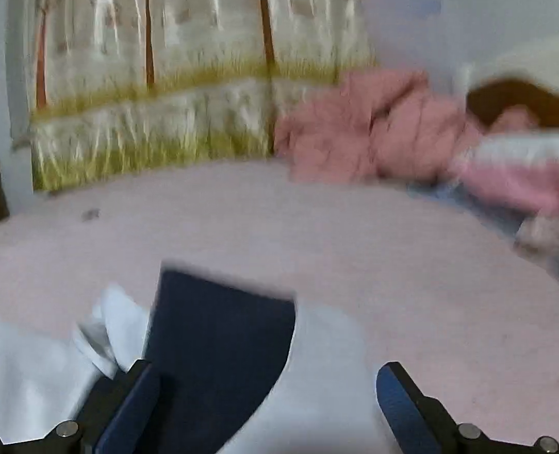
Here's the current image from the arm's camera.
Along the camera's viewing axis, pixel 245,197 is seven hundred ninety-eight millimetres out.
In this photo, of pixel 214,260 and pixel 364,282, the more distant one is pixel 214,260.
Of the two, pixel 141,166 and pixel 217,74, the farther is pixel 141,166.
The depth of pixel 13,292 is four hundred millimetres.
